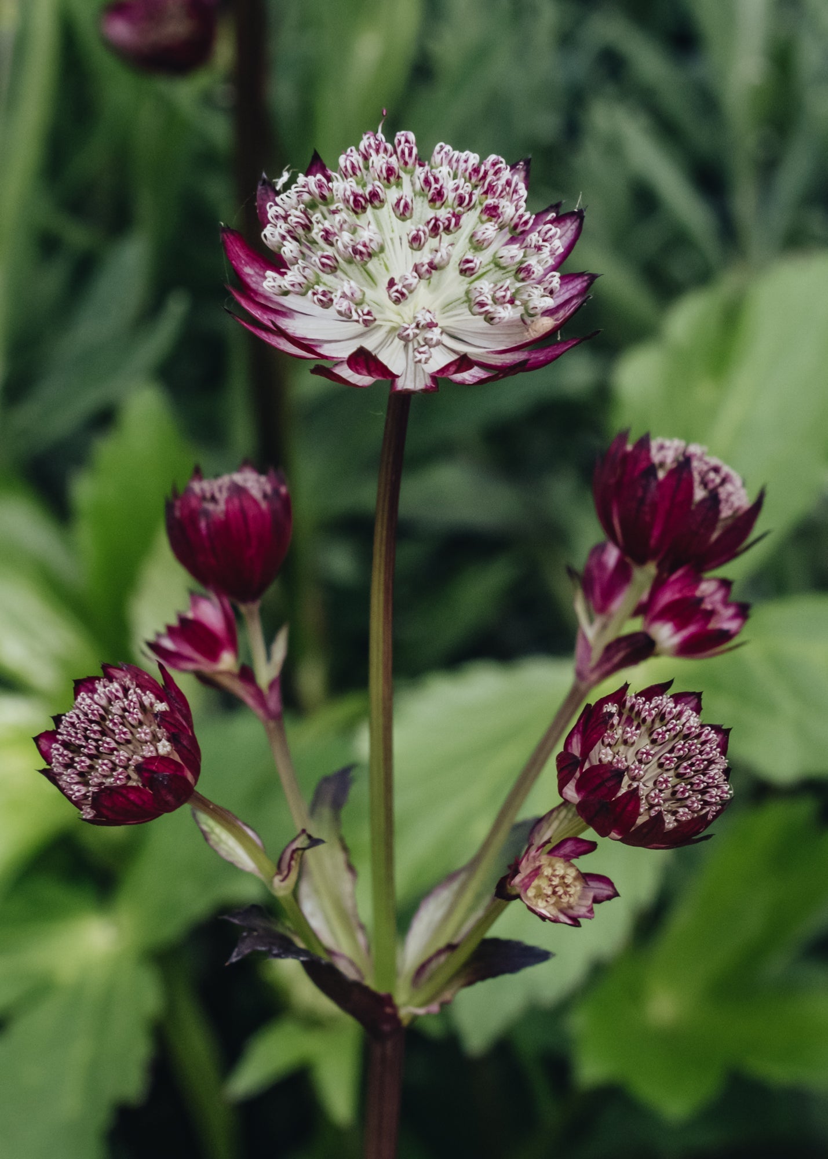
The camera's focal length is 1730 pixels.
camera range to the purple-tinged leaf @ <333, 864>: 6.3 inches
